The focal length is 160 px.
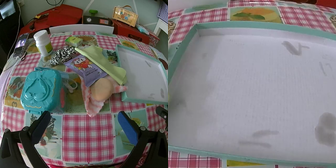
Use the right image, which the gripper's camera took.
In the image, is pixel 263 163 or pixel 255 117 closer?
pixel 263 163

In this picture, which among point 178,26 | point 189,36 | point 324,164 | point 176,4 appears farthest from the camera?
point 176,4

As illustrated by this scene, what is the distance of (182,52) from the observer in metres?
0.248

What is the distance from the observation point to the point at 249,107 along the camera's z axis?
0.199m

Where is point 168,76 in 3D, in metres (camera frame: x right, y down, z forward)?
(-0.118, -0.017, 0.210)

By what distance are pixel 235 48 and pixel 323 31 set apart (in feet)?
0.535

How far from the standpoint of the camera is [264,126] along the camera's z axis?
0.602 feet

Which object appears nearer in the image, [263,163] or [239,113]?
[263,163]

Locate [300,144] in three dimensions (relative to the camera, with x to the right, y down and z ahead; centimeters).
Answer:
(5.7, 6.7, 17.0)

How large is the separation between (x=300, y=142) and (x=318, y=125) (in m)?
0.034

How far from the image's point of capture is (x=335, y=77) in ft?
0.771

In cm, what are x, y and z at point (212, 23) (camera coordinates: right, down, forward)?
(-7.1, -11.7, 28.3)

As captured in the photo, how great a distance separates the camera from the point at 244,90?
0.708 ft

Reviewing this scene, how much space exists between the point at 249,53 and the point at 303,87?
104mm

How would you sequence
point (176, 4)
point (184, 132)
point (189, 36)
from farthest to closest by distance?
point (176, 4) > point (189, 36) > point (184, 132)

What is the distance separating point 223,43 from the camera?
0.923ft

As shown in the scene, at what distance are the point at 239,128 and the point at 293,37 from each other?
7.82 inches

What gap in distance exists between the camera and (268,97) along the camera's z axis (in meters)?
0.209

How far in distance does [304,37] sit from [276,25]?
0.184ft

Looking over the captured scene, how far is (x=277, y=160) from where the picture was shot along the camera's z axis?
13.5 cm

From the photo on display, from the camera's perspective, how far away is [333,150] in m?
0.164

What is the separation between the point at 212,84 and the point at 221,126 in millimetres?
67
